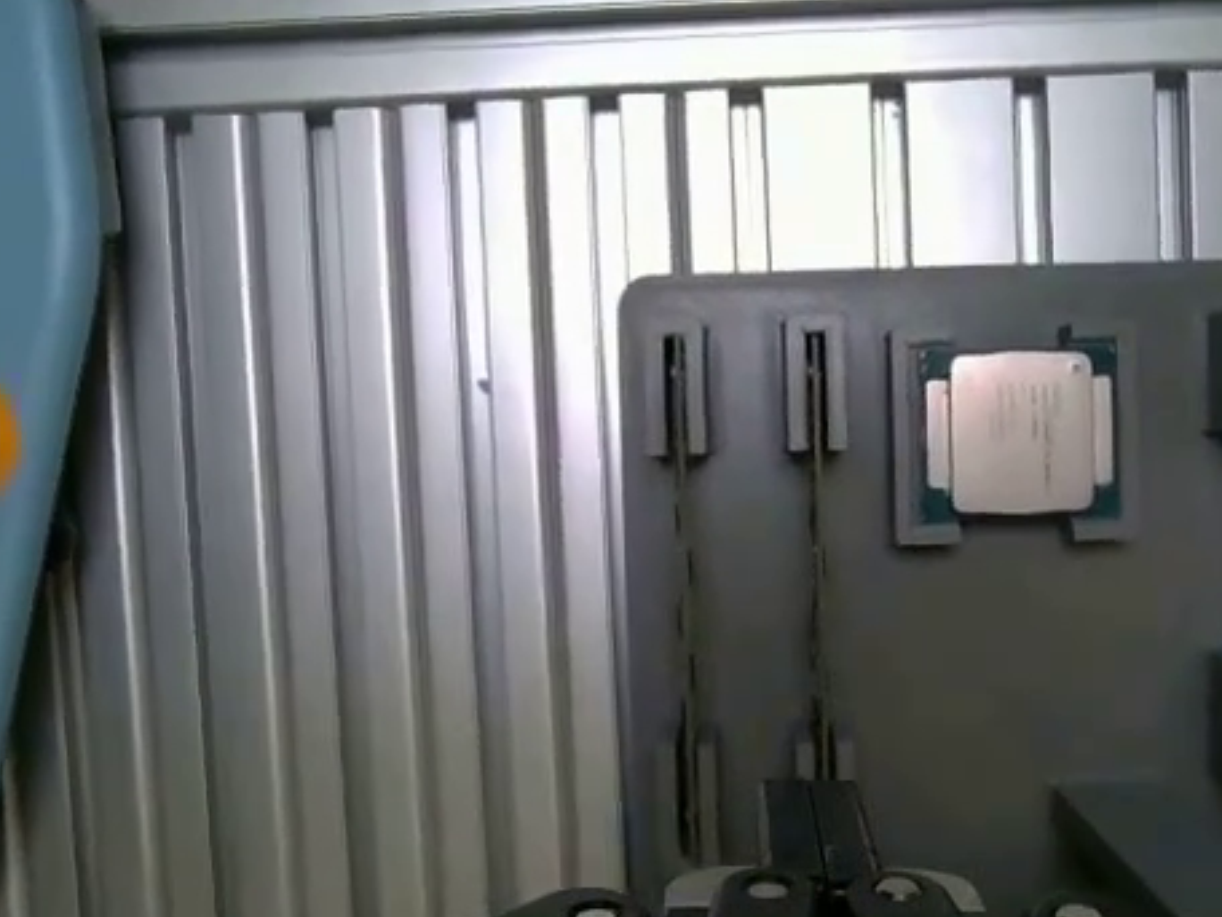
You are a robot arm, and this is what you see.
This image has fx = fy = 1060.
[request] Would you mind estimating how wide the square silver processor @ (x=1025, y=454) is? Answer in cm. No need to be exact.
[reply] 4 cm
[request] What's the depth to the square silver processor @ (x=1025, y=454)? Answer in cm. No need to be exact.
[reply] 28 cm
